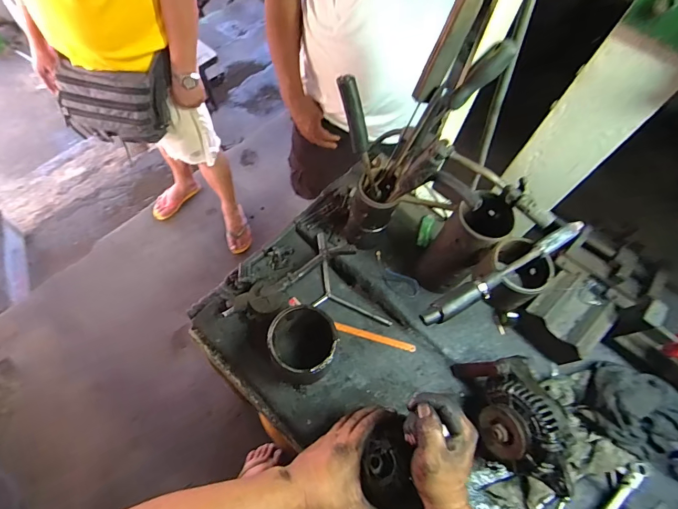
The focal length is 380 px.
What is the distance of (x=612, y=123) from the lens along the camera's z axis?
644 millimetres

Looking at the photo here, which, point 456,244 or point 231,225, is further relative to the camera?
point 231,225

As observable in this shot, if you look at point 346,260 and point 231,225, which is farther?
point 231,225

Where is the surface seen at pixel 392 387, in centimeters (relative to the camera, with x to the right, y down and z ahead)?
(9.5, 24.2, 70.1)

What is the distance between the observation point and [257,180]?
1.93 meters

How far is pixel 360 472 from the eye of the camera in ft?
1.66

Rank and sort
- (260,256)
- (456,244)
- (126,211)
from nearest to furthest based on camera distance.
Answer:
(456,244) → (260,256) → (126,211)

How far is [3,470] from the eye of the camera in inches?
47.73

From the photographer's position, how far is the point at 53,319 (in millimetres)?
1491

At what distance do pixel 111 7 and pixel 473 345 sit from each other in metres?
1.08

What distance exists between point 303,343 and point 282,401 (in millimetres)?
107

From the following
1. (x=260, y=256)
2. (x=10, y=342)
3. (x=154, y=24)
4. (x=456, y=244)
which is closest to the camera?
(x=456, y=244)

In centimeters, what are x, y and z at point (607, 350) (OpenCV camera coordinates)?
(49.3, 17.7, 72.2)

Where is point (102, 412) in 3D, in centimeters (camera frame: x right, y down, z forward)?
(-85.7, 57.1, 136.0)

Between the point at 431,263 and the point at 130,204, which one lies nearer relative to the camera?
the point at 431,263

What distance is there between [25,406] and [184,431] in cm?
55.5

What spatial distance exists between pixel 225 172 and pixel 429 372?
1.14 meters

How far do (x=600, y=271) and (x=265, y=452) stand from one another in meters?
1.16

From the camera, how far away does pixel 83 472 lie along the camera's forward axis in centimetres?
127.0

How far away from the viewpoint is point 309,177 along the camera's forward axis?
134.3 centimetres

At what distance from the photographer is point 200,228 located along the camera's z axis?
1.74m

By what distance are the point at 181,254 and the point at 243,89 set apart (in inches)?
56.71

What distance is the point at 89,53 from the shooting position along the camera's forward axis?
92.6 centimetres
